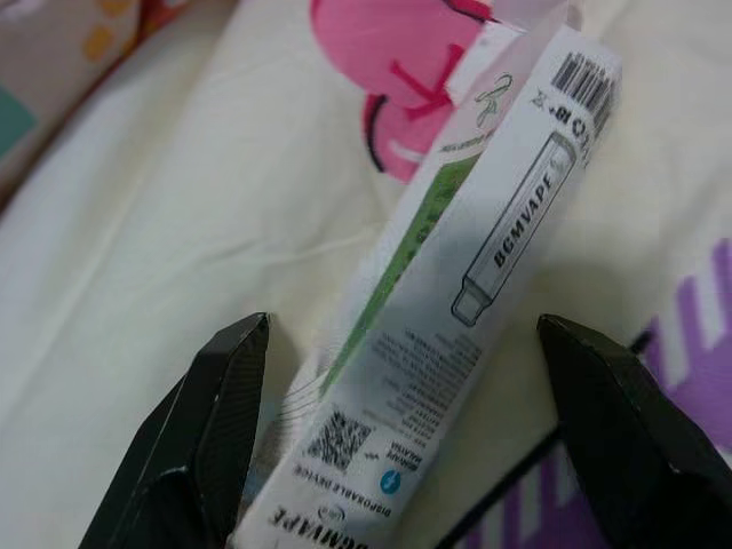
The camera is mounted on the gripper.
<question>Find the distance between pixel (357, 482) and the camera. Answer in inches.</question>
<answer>about 3.4 in</answer>
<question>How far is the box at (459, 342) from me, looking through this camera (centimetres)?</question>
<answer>about 9.2 cm</answer>
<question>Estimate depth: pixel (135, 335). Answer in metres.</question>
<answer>about 0.110 m</answer>
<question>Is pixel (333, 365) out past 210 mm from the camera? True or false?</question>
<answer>false</answer>
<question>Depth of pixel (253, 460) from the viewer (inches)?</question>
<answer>about 3.8 in</answer>
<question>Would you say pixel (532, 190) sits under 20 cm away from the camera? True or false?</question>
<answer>true</answer>
